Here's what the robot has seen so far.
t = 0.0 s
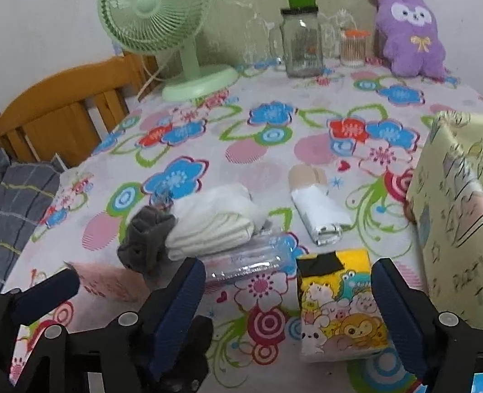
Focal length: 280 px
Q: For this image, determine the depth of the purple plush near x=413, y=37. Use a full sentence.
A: The camera is separated from the purple plush near x=413, y=37 by 397 mm.
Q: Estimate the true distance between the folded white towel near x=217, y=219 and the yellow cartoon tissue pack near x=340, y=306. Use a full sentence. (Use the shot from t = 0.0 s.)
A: The yellow cartoon tissue pack near x=340, y=306 lies at a distance from the folded white towel near x=217, y=219 of about 105 mm.
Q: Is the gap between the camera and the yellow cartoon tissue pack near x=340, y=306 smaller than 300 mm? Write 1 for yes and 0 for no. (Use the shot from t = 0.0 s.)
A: 1
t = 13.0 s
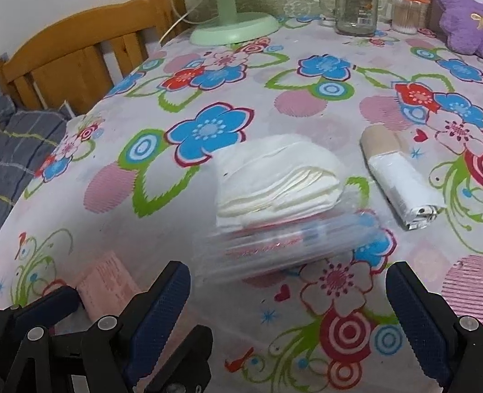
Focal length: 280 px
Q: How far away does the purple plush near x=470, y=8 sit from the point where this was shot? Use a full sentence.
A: The depth of the purple plush near x=470, y=8 is 280 mm.
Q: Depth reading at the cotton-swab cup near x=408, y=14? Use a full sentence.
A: The cotton-swab cup near x=408, y=14 lies at roughly 372 mm from the camera.
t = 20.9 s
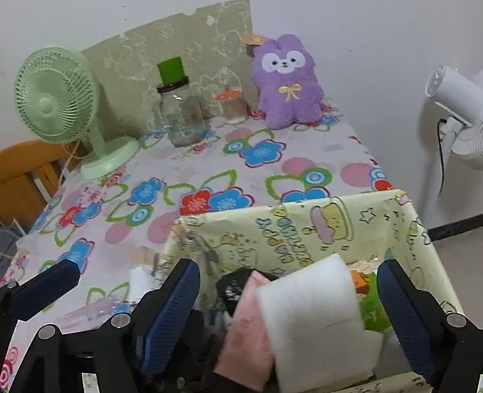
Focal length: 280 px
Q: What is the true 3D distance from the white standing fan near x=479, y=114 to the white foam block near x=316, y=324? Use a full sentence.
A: The white foam block near x=316, y=324 lies at a distance from the white standing fan near x=479, y=114 of about 644 mm.
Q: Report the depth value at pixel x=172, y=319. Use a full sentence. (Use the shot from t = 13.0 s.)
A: In camera coordinates, pixel x=172, y=319 has a depth of 100 mm.
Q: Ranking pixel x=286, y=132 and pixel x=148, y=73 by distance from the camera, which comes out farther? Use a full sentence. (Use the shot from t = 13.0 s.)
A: For pixel x=286, y=132 versus pixel x=148, y=73, the deeper object is pixel x=148, y=73.
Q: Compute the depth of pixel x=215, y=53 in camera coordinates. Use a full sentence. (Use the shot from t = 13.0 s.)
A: The range from the camera to pixel x=215, y=53 is 401 mm.
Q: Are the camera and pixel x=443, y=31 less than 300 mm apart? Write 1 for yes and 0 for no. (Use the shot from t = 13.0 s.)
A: 0
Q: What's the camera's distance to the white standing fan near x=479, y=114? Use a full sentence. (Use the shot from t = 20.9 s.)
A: Measured from the camera, the white standing fan near x=479, y=114 is 456 mm away.
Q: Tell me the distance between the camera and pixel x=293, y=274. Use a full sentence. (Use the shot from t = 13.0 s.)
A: Measured from the camera, pixel x=293, y=274 is 152 mm away.
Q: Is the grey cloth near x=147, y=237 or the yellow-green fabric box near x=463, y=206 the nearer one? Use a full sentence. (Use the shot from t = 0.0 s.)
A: Comparing the grey cloth near x=147, y=237 with the yellow-green fabric box near x=463, y=206, the nearer to the camera is the yellow-green fabric box.
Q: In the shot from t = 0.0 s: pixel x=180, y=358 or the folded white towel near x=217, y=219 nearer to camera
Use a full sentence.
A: Looking at pixel x=180, y=358 and the folded white towel near x=217, y=219, what sits nearer the lens is pixel x=180, y=358.
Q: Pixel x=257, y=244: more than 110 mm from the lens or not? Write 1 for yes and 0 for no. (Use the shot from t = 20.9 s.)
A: 1
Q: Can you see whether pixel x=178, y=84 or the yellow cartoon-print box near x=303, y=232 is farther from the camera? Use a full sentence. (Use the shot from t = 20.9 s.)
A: Between pixel x=178, y=84 and the yellow cartoon-print box near x=303, y=232, the more distant from the lens is pixel x=178, y=84.
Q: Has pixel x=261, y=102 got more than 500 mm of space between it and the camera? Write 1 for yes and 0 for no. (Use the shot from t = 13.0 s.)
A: 0
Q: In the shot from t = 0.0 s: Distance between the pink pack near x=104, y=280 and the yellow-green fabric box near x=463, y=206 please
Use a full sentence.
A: The Euclidean distance from the pink pack near x=104, y=280 to the yellow-green fabric box near x=463, y=206 measures 248 mm.
